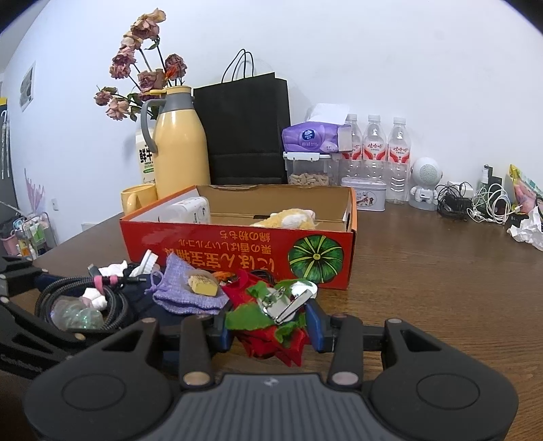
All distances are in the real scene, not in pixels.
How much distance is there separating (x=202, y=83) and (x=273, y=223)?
648mm

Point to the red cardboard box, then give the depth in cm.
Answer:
[237, 244], 28.5 cm

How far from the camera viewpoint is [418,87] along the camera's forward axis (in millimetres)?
484

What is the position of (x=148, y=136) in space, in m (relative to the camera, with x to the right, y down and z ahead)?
(-0.275, -0.241, 0.475)

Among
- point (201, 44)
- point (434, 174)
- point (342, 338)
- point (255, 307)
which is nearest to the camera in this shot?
point (342, 338)

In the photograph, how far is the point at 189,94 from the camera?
1.663 feet

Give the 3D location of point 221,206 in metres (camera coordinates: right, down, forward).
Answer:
(-0.109, -0.084, 0.531)

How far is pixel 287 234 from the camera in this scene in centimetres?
26.1

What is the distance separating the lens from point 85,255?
0.396 m

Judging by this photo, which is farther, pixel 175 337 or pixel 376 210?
pixel 376 210

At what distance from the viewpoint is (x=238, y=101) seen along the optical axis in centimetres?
56.2

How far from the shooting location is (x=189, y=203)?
0.365 metres

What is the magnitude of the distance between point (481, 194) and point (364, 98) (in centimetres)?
40.2

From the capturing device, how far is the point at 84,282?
0.194 m

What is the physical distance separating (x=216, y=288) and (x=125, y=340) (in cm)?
15.7

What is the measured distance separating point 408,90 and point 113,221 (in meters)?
0.862

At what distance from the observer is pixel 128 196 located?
527 mm

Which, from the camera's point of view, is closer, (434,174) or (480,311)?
(480,311)
